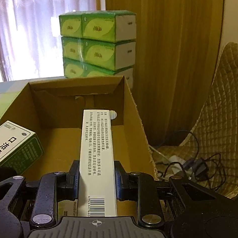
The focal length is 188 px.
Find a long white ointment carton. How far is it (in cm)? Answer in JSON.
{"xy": [96, 157], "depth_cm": 12.9}
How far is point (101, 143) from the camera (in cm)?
13.9
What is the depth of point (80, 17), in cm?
51.1
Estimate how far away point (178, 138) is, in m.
0.910
